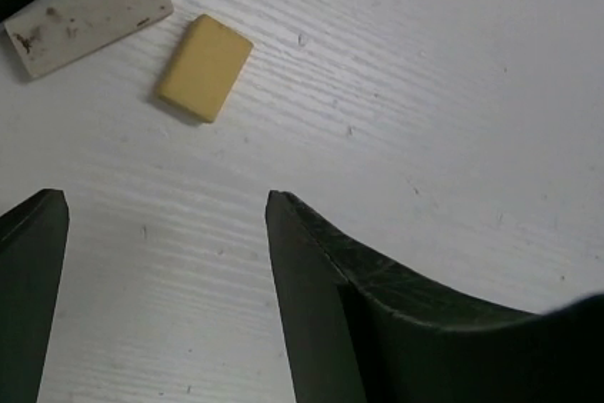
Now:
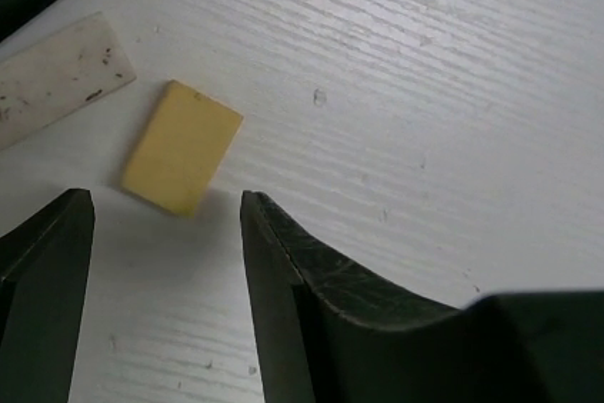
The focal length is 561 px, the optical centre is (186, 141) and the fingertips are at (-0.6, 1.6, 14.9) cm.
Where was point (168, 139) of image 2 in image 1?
[200, 58]
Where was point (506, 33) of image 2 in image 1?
[430, 1]
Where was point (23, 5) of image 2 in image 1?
out of view
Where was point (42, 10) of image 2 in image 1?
out of view
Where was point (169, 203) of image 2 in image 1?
[198, 108]
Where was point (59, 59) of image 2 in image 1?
out of view
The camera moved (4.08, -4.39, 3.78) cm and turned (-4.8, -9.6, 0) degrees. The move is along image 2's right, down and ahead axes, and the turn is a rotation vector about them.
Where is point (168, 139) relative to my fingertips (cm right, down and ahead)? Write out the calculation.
Same point in image 1: (200, 58)
Lens distortion: small
Without the rotation = (200, 58) rotated by (4.8, 9.6, 0) degrees = (296, 7)
Parallax in y = 7 - 139 = -132 px
Pixels from centre = 7 - 141 = -134 px
Depth = (focal length * move down - pixels from centre * move ahead) / parallax = (561 * (-4.39) - (-134) * 3.78) / (-132) = (-2462.79 - (-506.52)) / (-132) = -1956.27 / (-132) = 14.8 cm
Right of the camera = (x - centre x) * depth / focal length = (168 - 186) * 14.8 / 561 = -0.5 cm
Down from the camera = (y - centre y) * depth / focal length = (139 - 141) * 14.8 / 561 = -0.1 cm
From the fingertips = (right, down, depth) - fingertips = (-0.5, -0.1, 14.8) - (-0.6, 1.6, 14.9) = (0.1, -1.7, -0.1) cm
Would closing now pinch that exact spot? maybe
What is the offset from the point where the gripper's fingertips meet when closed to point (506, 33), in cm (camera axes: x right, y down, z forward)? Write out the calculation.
Same point in image 1: (430, 1)
Lens distortion: small
Without the rotation = (430, 1) rotated by (4.8, 9.6, 0) degrees = (561, -67)
Parallax in y = -67 - 33 = -100 px
Pixels from centre = -67 - 141 = -208 px
Depth = (focal length * move down - pixels from centre * move ahead) / parallax = (561 * (-4.39) - (-208) * 3.78) / (-100) = (-2462.79 - (-786.24)) / (-100) = -1676.55 / (-100) = 16.8 cm
Right of the camera = (x - centre x) * depth / focal length = (506 - 186) * 16.8 / 561 = 9.6 cm
Down from the camera = (y - centre y) * depth / focal length = (33 - 141) * 16.8 / 561 = -3.2 cm
From the fingertips = (right, down, depth) - fingertips = (9.6, -3.2, 16.8) - (-0.6, 1.6, 14.9) = (10.2, -4.8, 1.9) cm
Would closing now pinch that exact spot? no
